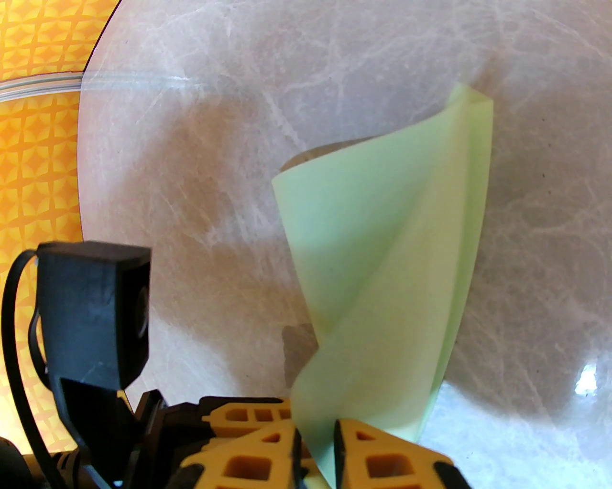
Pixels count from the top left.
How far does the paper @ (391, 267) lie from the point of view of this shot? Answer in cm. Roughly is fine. 10
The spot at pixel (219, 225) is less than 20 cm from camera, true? yes
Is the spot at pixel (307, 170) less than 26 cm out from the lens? yes
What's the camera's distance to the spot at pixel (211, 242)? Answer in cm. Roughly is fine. 17
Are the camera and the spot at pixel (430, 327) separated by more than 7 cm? yes
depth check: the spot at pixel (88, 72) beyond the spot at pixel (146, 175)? yes
